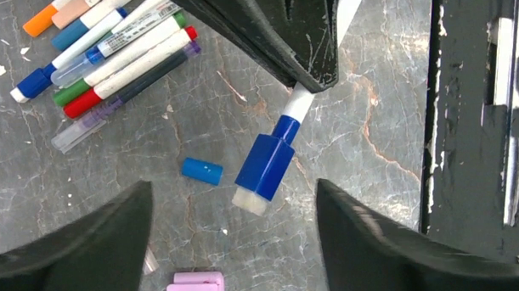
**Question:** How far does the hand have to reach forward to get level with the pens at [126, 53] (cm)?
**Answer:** 15.6

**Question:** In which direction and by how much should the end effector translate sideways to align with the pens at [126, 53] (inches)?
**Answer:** left: 3.3

